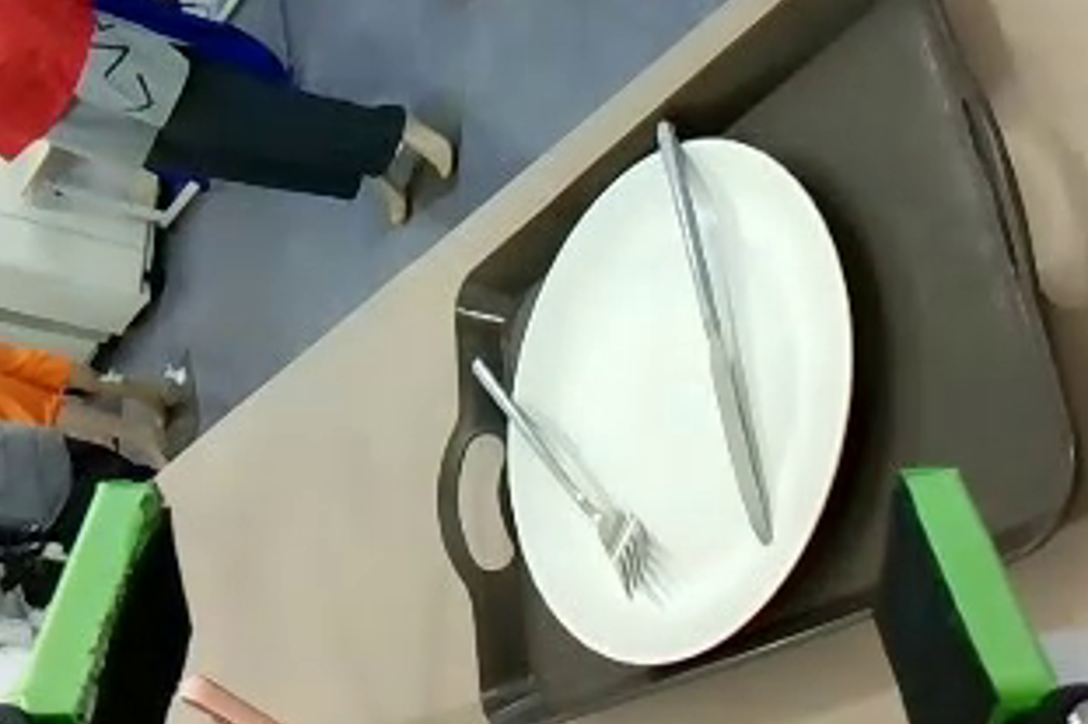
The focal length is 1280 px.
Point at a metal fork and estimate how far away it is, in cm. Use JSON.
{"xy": [617, 529], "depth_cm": 62.3}
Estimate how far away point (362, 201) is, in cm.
309.9
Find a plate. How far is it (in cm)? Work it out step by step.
Location: (610, 372)
Edge pixels: (655, 662), (707, 139)
Span in the image = sqrt((707 - 655)^2 + (662 - 139)^2) = 526 px
True span: about 25.4 cm
Depth = focal length * true span / span in the image = 1280 * 25.4 / 526 = 61.8 cm
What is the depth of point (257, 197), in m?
3.82
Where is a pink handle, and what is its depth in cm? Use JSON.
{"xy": [246, 722], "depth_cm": 70.7}
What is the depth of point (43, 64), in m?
2.45
